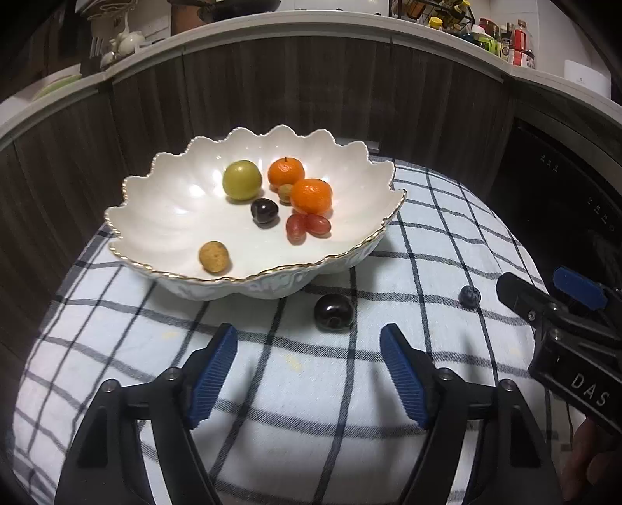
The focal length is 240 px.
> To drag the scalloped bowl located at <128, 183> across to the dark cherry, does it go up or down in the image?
down
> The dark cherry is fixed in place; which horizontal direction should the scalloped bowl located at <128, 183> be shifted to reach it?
right
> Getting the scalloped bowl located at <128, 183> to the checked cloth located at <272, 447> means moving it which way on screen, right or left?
right
